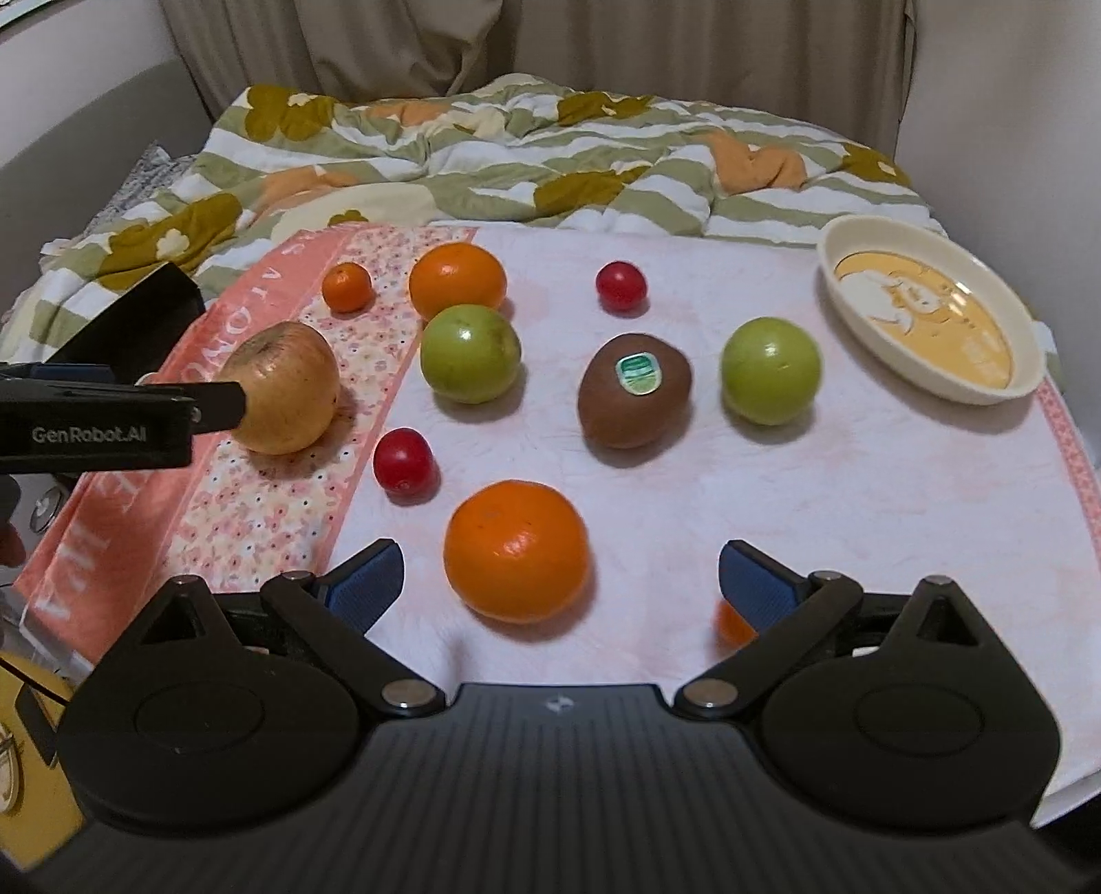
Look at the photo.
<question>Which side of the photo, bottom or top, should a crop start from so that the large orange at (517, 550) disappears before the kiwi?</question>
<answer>bottom</answer>
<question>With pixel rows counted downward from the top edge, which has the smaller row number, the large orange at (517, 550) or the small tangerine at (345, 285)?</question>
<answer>the small tangerine</answer>
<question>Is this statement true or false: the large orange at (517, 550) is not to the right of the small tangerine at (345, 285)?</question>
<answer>false</answer>
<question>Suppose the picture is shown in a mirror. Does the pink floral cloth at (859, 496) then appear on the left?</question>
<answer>yes</answer>
